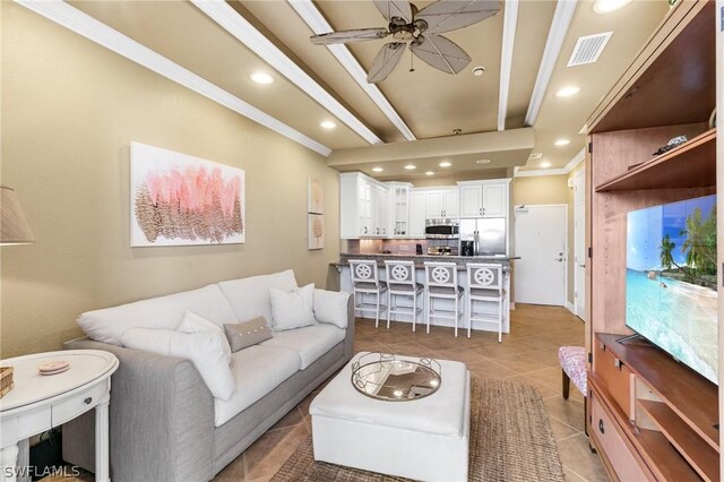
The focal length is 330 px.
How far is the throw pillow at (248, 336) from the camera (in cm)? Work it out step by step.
Endpoints: (227, 339), (268, 325)
True span ≈ 34.7 cm
Apparent span = √((268 − 227)² + (339 − 325)²) = 43 px
Depth = focal length × true span ÷ apparent span = 330 × 34.7 ÷ 43 = 266.3 cm
